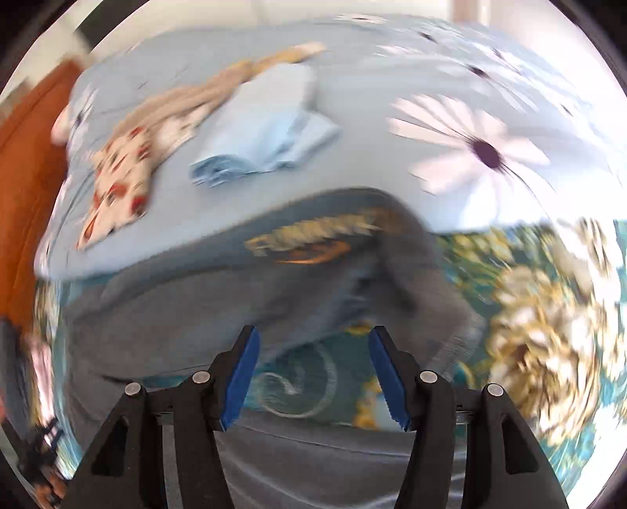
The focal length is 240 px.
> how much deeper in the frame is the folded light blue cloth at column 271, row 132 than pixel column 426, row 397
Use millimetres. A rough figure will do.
147
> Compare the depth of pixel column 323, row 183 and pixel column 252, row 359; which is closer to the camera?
pixel column 252, row 359
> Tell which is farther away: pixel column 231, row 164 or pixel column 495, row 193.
pixel column 231, row 164
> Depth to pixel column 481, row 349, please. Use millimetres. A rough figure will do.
169
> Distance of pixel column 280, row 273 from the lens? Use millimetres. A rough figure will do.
221
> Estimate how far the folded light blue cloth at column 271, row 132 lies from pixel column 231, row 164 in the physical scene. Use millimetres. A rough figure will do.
55
